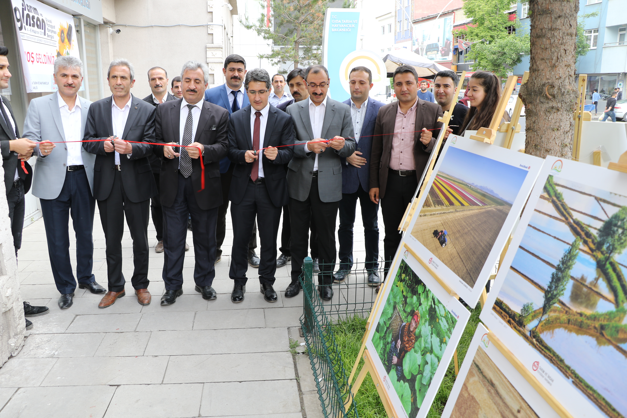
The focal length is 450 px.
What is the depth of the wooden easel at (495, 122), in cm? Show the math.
Edges: (516, 76), (475, 140)
Physical size ≈ 31.6 cm
Size in the image = √((516 - 475)² + (140 - 76)²) = 76 px
Distance from the camera = focal length · physical size / size in the image = 450 · 31.6 / 76 = 187.1 cm
